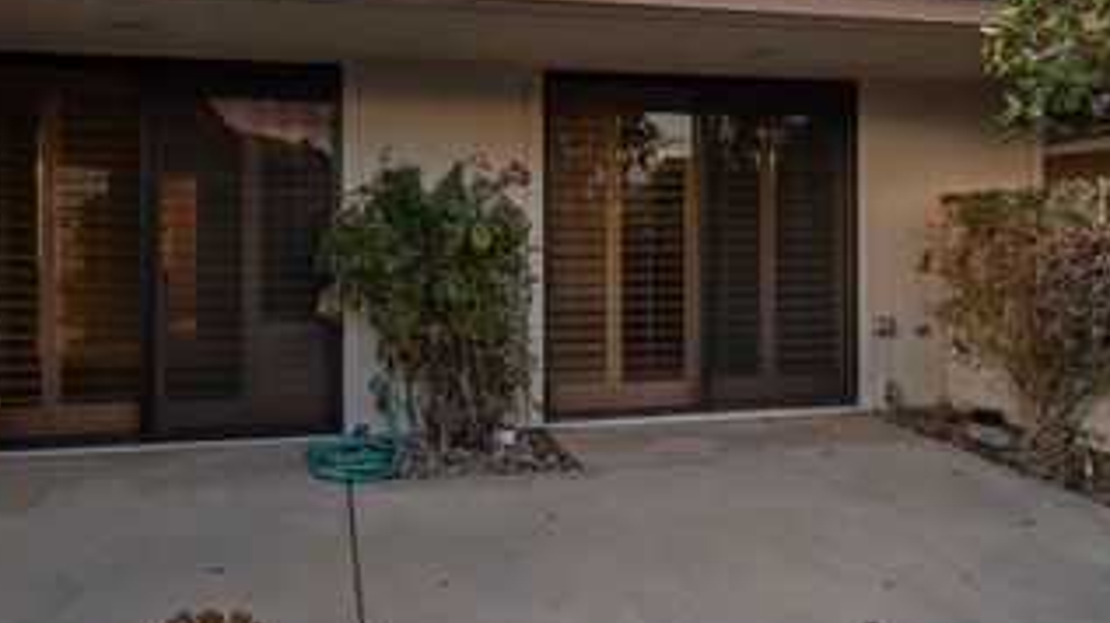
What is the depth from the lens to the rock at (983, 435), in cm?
508.4
